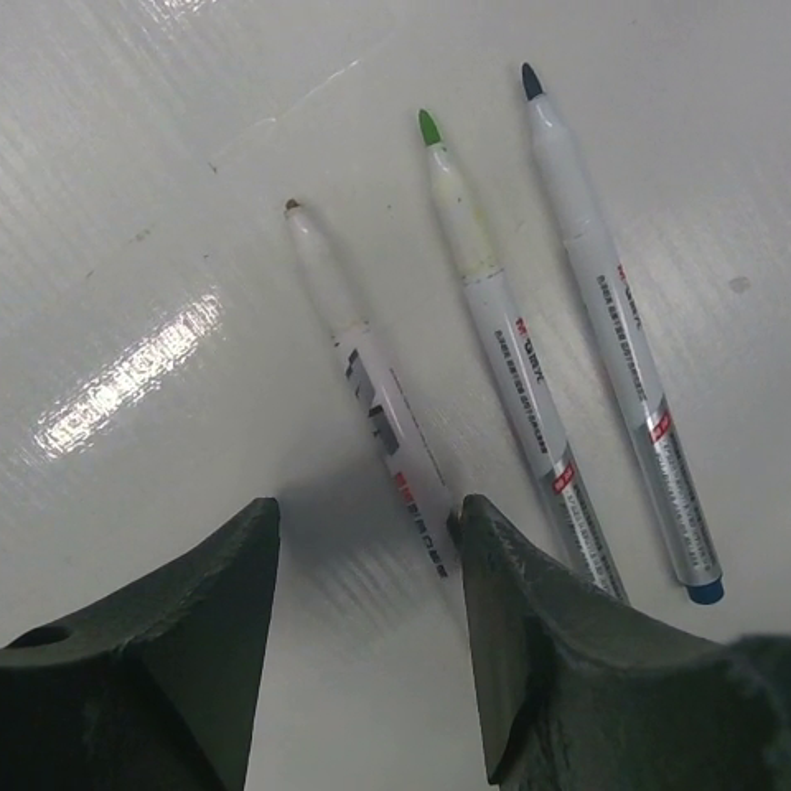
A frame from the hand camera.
<question>Which of the image's two halves, right or left, should you print if you want the blue cap located at (702, 594) in the print?</question>
<answer>Right</answer>
<question>Hit the blue cap located at (702, 594) sideways toward the farthest side edge of the frame. Which way is that, right or left?</question>
<answer>Left</answer>
